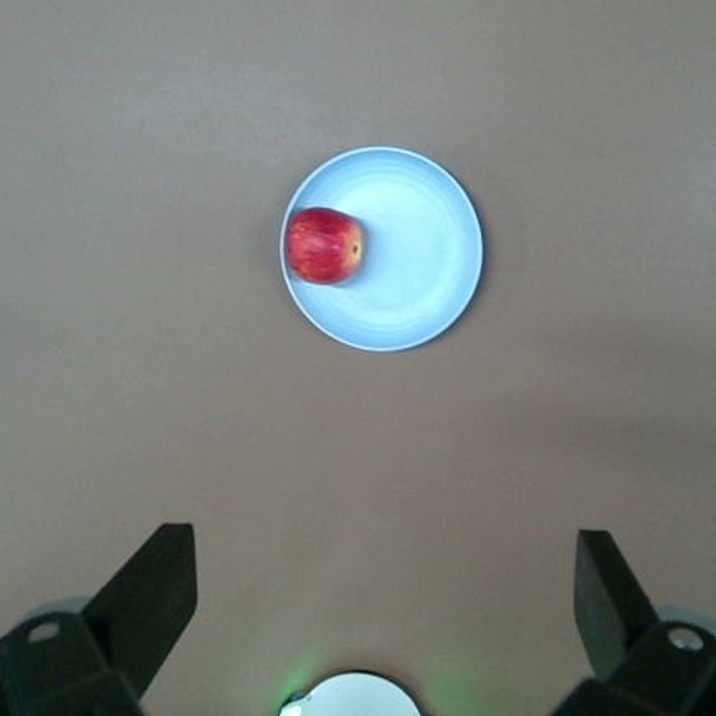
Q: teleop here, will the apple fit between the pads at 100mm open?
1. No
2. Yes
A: 2
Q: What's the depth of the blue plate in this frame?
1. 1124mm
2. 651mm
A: 2
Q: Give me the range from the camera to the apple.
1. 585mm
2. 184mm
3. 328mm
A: 1
